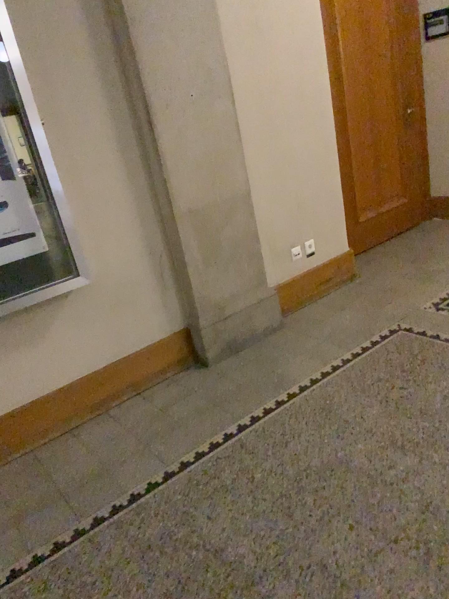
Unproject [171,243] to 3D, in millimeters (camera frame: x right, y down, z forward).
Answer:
(-292, -275, 2750)

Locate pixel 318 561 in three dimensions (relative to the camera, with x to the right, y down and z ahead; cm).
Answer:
(30, 84, 155)

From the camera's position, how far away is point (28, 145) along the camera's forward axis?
216cm

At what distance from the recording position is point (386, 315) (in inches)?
121

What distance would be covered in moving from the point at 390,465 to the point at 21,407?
5.63ft

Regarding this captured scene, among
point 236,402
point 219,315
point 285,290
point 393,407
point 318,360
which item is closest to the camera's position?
point 393,407

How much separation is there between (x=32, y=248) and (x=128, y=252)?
20.3 inches

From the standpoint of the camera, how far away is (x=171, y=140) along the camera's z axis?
2.54 meters

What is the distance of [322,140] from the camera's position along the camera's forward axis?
3.27 metres

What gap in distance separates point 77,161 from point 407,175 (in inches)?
123

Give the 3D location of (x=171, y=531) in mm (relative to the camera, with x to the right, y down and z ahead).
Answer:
(-190, 859, 1787)

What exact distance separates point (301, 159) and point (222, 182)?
729 millimetres

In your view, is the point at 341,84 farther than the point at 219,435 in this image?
Yes

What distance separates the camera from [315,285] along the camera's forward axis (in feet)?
11.4

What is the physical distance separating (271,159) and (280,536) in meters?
2.17

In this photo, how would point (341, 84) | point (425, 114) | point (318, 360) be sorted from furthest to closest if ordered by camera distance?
point (425, 114) → point (341, 84) → point (318, 360)

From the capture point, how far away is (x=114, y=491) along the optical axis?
2039mm

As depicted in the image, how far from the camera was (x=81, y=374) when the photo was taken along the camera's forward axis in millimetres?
2586

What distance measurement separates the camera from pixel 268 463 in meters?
2.01

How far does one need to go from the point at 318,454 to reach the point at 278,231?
160 cm

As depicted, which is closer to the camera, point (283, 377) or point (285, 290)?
point (283, 377)

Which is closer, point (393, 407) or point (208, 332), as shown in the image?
point (393, 407)

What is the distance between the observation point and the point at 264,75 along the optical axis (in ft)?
9.66
